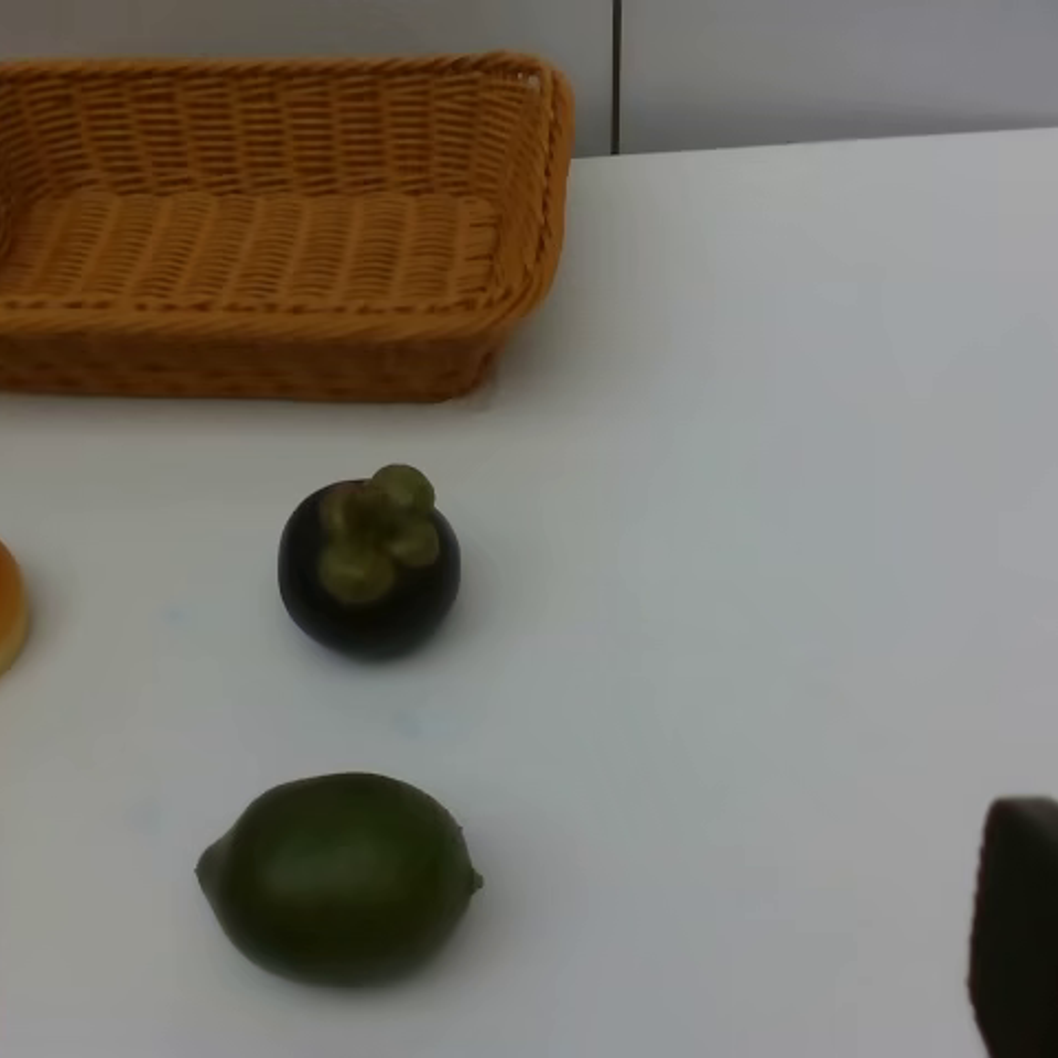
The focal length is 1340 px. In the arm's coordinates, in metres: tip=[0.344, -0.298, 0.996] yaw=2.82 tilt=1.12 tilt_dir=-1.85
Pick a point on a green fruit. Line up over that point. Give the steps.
Green fruit: at (340, 876)
Going straight down, the gripper lands: below the picture
Error right in the picture ≈ -0.039 m
Error up in the picture ≈ 0.114 m
Picture right, in the arm's axes = (cos(yaw), sin(yaw)) = (cos(2.82), sin(2.82)) = (-0.949, 0.316)
Picture up, in the arm's axes = (-sin(yaw), cos(yaw)) = (-0.316, -0.949)
Move = error right × picture right + error up × picture up = -0.039 × (-0.949, 0.316) + 0.114 × (-0.316, -0.949) = (0.001, -0.121) m
Goal = tip + move = (0.344, -0.298) + (0.001, -0.121) = (0.345, -0.419) m
Length of the move = √(0.001² + (-0.121)²) = 0.121 m
Lined up to begin with (within 0.02 m)? 0.121 ≥ 0.02, so no
